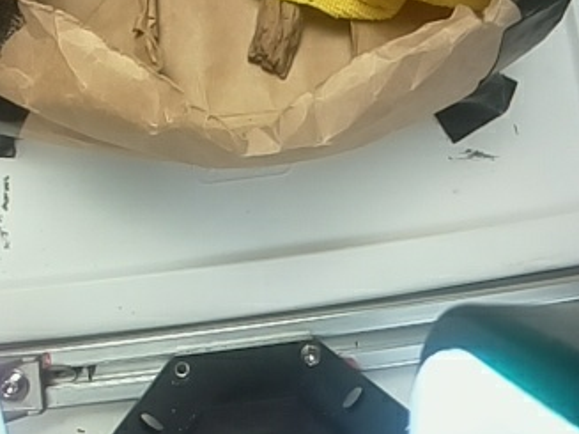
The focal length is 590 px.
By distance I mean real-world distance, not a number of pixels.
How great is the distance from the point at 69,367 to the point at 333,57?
0.20 meters

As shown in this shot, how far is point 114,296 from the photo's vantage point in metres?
0.28

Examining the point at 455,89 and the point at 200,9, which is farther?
the point at 200,9

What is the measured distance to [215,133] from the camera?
17.4cm

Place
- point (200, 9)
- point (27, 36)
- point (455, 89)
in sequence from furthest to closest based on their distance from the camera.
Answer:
1. point (200, 9)
2. point (455, 89)
3. point (27, 36)

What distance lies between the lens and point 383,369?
0.30m

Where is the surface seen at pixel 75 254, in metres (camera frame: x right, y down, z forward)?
(-0.104, 0.019, 0.279)

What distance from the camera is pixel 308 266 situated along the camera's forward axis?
0.29 metres

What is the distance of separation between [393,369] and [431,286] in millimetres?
44

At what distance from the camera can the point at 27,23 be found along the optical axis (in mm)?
158

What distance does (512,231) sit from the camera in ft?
1.01

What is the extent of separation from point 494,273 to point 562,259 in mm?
35

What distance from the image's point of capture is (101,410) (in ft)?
0.92

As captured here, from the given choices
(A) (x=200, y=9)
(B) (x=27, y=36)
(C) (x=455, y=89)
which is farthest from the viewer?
(A) (x=200, y=9)

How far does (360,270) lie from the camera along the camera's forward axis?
296 mm

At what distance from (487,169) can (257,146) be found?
0.540ft

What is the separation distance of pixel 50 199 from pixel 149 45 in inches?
3.59

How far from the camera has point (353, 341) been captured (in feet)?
0.97

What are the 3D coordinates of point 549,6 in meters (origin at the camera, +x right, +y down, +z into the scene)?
(0.083, -0.067, 0.191)

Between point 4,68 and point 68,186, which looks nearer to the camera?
point 4,68

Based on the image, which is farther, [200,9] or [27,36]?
[200,9]

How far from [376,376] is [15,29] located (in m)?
0.23

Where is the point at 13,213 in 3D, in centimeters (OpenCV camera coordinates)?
(-13.6, 0.0, 27.5)
